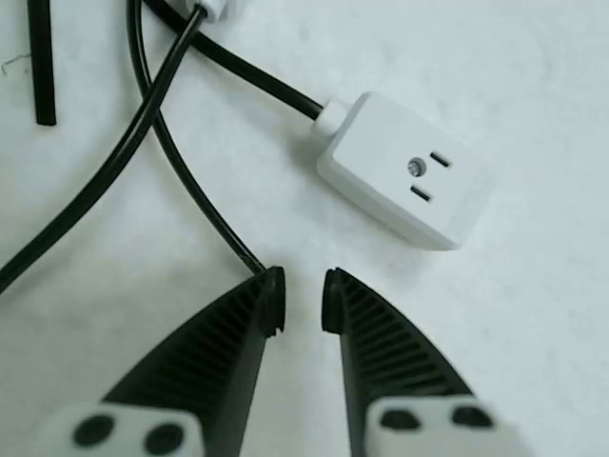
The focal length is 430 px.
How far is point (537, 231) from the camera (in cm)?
18.2
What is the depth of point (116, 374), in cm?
15.2
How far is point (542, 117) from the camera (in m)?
0.183
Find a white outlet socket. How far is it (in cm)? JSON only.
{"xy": [403, 182], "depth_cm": 14.5}
